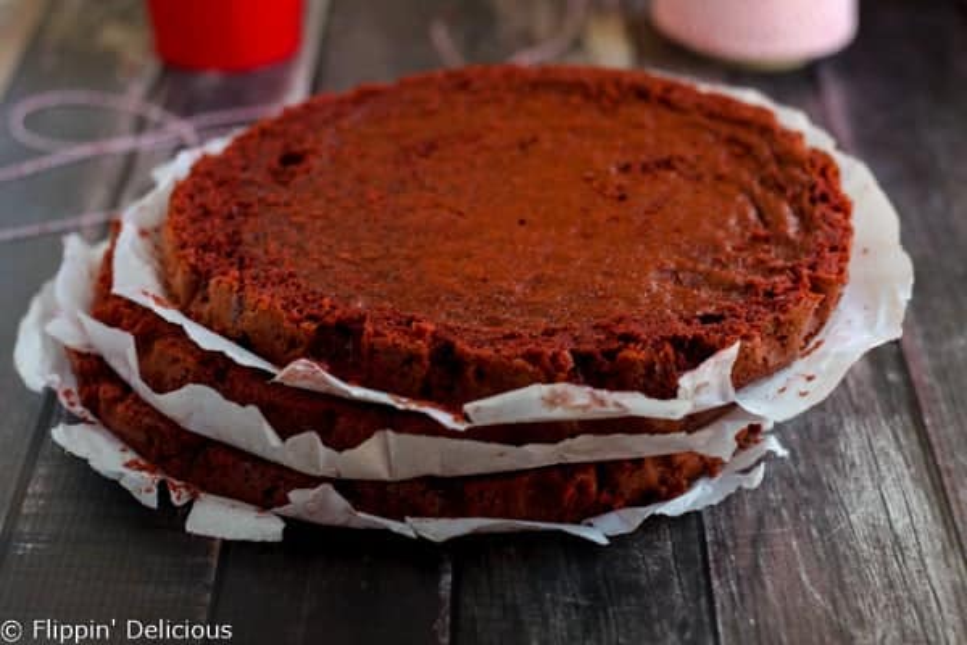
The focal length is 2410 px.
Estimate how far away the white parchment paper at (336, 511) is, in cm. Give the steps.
Edge pixels: (50, 437), (783, 451)
Real size: about 23.8 cm
Size in pixels = sqrt((783 - 50)^2 + (451 - 437)^2) = 733 px
Distance = focal length * real size / size in pixels = 2410 * 23.8 / 733 = 78.3 cm
